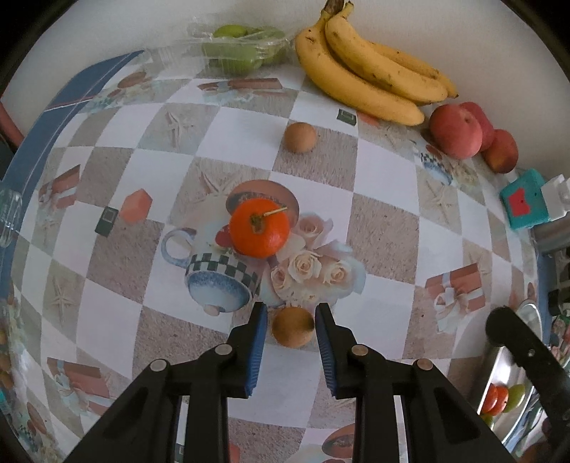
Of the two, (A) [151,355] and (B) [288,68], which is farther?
(B) [288,68]

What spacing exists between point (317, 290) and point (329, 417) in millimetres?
99

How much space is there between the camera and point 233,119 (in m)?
0.170

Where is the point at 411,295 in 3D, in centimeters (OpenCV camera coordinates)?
(9.9, 3.6, 15.5)

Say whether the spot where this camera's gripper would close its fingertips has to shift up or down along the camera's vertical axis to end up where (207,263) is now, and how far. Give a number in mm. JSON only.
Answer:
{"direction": "up", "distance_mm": 26}

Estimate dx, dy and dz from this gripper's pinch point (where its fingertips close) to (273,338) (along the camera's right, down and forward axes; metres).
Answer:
(-0.010, 0.023, 0.005)

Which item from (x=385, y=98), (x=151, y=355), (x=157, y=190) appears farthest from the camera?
(x=385, y=98)

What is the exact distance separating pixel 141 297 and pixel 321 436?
6.65 inches

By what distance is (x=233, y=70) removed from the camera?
18.3 centimetres

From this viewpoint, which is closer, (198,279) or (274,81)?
(198,279)

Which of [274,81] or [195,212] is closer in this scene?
[195,212]

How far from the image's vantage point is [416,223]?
6.66 inches

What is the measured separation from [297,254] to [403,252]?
0.288 ft

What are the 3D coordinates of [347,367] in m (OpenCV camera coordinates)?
(0.022, 0.044, 0.072)

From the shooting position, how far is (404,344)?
14.5cm

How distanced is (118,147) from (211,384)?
8.75 inches

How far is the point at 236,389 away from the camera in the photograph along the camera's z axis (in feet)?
0.210

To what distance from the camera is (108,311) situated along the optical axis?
0.394ft

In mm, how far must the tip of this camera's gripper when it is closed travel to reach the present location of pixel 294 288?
18

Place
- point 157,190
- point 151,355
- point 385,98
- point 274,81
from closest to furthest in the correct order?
1. point 151,355
2. point 157,190
3. point 385,98
4. point 274,81

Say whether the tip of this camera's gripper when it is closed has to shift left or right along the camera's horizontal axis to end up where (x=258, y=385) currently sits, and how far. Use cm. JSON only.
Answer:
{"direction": "left", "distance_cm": 2.0}

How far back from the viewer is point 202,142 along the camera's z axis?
0.161 metres

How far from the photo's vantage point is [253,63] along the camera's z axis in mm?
174

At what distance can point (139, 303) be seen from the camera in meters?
0.127

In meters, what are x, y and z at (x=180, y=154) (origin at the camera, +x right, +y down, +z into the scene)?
(-0.092, -0.081, 0.156)

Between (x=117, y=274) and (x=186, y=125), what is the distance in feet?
0.466

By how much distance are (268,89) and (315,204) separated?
0.481 ft
